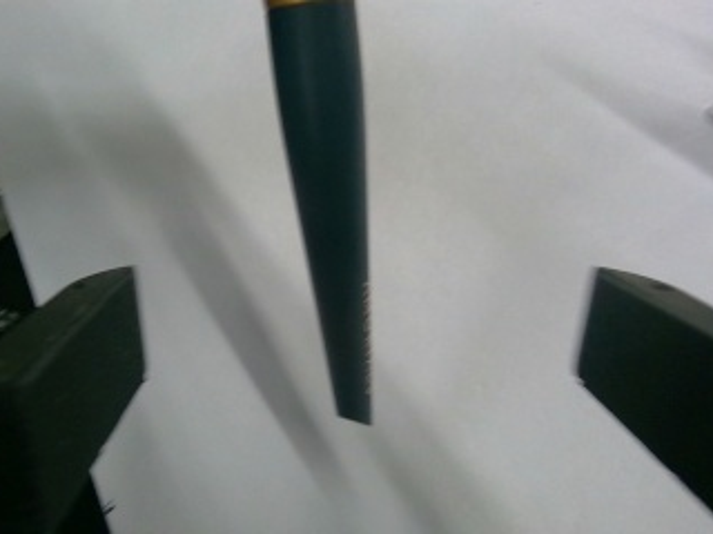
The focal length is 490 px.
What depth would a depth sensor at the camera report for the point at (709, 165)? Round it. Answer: roughly 21cm
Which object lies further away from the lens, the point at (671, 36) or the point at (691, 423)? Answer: the point at (671, 36)
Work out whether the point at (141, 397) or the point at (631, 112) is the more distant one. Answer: the point at (631, 112)
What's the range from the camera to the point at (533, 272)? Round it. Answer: roughly 19cm
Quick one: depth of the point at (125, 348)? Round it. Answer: roughly 8cm
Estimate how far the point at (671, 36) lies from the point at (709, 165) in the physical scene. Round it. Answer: roughly 8cm
